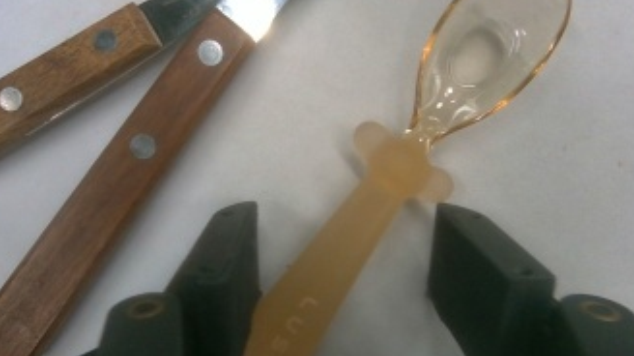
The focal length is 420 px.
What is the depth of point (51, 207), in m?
0.109
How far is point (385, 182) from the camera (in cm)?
9.7
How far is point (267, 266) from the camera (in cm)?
10.9
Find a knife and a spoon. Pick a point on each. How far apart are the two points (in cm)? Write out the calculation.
Knife: at (18, 324), depth: about 9.7 cm
Spoon: at (499, 28), depth: about 11.2 cm
Gap across the image: about 14.0 cm
Depth gap = 11.2 - 9.7 = 1.5 cm
Total distance = sqrt(gap across the image^2 + depth gap^2) = sqrt(14.0^2 + 1.5^2) = 14.1 cm
